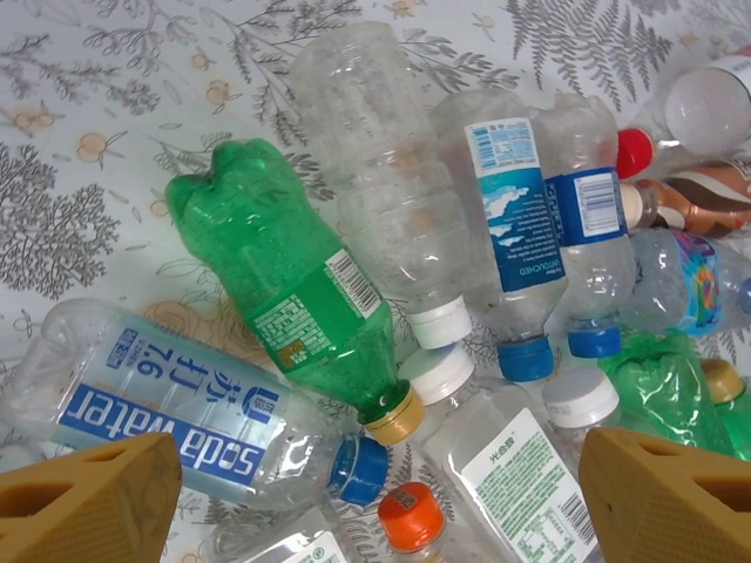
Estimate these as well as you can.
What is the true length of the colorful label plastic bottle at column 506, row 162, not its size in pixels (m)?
0.088

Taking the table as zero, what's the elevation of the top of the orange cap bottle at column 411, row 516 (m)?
0.045

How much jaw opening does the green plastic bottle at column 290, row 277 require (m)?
0.054

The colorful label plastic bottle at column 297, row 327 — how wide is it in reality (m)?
0.031

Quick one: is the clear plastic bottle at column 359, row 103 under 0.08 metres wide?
Yes

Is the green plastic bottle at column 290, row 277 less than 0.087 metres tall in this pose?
Yes

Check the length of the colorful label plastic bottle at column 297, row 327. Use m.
0.055

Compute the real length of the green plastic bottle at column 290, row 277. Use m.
0.153

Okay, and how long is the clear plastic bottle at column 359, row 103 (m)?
0.162

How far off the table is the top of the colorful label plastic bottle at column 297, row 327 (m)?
0.062

